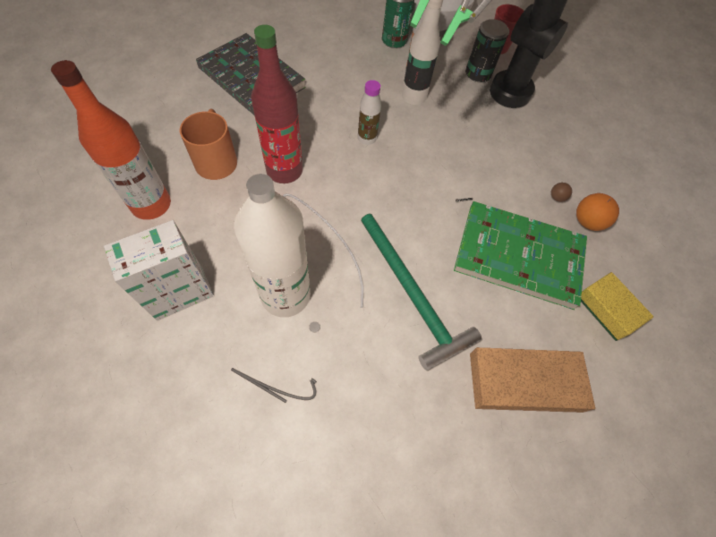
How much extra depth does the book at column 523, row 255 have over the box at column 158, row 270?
Looks like 7.5 inches.
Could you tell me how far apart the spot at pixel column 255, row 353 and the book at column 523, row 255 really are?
Around 20.3 inches, point to point.
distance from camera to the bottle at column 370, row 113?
33.1 inches from the camera.
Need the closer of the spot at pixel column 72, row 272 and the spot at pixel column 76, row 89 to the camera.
Closer: the spot at pixel column 76, row 89
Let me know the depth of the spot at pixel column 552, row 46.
It's about 34.6 inches away.
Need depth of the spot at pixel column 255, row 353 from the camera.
27.5 inches, roughly.
